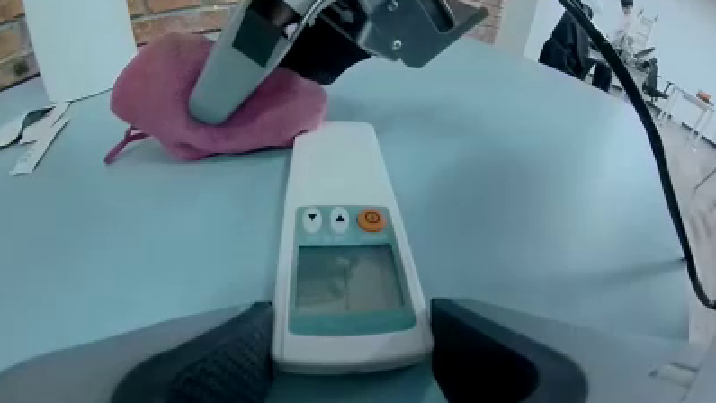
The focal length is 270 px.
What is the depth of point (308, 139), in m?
0.17
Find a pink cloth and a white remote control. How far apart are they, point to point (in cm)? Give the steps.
Pink cloth: at (159, 87), depth ≈ 14.1 cm
White remote control: at (348, 247), depth ≈ 10.2 cm
Offset in the image plane ≈ 13.9 cm
Depth offset = 14.1 - 10.2 = 3.9 cm
Distance = sqrt(offset in the image plane^2 + depth offset^2) = sqrt(13.9^2 + 3.9^2) = 14.4 cm
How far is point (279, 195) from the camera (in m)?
0.15
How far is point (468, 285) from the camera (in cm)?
11.5
